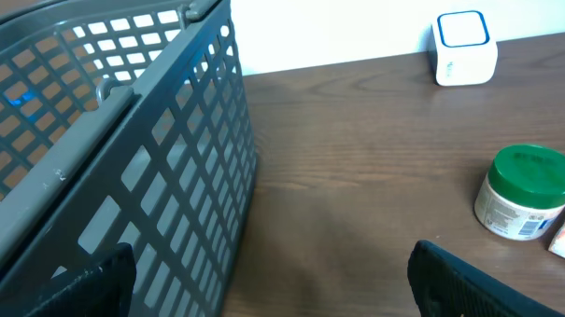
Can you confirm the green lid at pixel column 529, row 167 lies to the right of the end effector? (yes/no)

yes

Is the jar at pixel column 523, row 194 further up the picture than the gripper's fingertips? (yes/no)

Yes.

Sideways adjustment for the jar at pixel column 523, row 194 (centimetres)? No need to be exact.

That's 23 centimetres right.

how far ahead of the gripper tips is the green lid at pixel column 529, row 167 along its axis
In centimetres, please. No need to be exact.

The green lid at pixel column 529, row 167 is 18 centimetres ahead.

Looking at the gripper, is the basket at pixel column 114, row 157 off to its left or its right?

Hmm, left.

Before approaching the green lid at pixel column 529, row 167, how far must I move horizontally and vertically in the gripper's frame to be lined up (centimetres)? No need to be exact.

Go 25 centimetres right and 7 centimetres down.

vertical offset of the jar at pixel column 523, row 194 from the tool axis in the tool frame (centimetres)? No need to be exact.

Shift 9 centimetres down.

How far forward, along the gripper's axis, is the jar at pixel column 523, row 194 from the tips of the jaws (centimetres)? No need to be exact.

About 16 centimetres, forward only.

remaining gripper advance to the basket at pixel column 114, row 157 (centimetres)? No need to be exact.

Roughly 5 centimetres.

